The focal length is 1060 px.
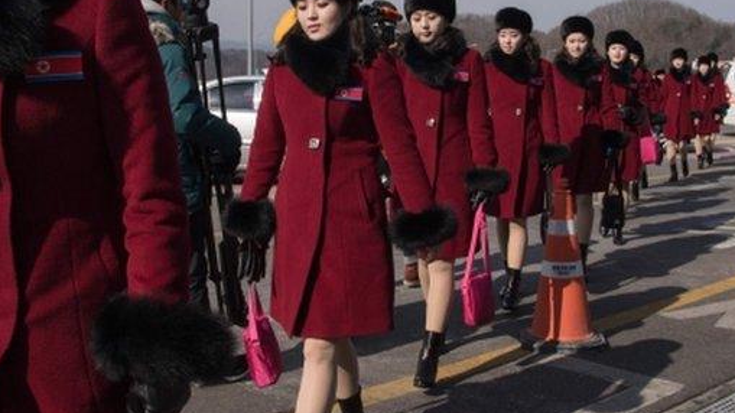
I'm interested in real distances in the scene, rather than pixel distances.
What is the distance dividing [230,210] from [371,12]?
3.51 meters

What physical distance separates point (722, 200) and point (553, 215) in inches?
305

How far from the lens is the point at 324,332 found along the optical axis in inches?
150

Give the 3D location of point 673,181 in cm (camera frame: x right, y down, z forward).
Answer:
(446, -38, 1549)

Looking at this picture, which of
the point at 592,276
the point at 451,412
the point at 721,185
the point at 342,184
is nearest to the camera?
the point at 342,184

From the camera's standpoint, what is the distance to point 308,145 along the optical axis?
393cm

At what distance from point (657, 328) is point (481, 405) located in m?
1.90

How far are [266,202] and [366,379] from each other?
1.62 m

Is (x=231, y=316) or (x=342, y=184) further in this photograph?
(x=231, y=316)

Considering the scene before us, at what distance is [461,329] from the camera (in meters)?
6.48

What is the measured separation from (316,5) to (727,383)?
2.90 metres

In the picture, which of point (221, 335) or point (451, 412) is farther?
point (451, 412)

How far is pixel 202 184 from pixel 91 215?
288cm

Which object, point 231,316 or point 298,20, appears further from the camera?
point 231,316

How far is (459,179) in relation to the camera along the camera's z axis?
18.5 feet

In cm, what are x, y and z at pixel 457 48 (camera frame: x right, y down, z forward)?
(48, -85, 565)

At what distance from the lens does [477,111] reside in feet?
18.8

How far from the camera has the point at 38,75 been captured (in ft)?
6.43

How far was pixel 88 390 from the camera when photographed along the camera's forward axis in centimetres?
199

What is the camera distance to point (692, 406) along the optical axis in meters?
4.96

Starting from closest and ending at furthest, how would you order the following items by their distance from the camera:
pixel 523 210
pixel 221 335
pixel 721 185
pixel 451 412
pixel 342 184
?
pixel 221 335, pixel 342 184, pixel 451 412, pixel 523 210, pixel 721 185

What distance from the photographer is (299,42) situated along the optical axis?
3.99m

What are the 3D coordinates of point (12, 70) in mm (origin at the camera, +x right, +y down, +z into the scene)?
(-654, -251, 1918)
